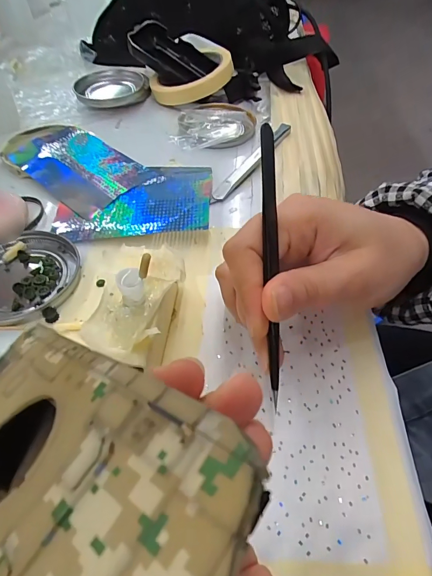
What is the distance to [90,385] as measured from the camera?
0.237ft

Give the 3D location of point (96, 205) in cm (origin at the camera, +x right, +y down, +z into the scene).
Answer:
(-9.6, -6.7, 30.1)

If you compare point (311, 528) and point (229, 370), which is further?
point (229, 370)

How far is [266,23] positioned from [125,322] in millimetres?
503

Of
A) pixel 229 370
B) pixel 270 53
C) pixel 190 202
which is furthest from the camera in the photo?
pixel 270 53

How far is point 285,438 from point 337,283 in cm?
8.1

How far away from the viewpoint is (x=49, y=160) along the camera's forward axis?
0.33 metres

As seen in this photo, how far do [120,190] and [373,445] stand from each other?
0.26 metres

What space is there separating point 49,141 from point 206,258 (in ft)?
0.68

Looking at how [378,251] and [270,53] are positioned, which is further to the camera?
[270,53]

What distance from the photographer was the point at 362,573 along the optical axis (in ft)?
0.49

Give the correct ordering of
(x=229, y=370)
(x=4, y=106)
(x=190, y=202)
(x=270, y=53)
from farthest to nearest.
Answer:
(x=270, y=53), (x=4, y=106), (x=190, y=202), (x=229, y=370)

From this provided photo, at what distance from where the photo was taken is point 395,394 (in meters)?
0.20

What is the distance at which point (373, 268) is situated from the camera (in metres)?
0.18

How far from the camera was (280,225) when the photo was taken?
0.18m

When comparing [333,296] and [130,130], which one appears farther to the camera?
[130,130]

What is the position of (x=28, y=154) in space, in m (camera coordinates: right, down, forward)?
(-0.171, -0.122, 0.341)

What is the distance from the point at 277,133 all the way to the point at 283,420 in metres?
0.28

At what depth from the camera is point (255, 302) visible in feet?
0.55

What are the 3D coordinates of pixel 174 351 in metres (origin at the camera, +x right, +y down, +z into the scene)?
(-0.024, 0.037, 0.221)

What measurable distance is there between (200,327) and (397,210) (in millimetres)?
144

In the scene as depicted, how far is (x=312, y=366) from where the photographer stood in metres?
0.21

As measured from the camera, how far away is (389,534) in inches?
6.22
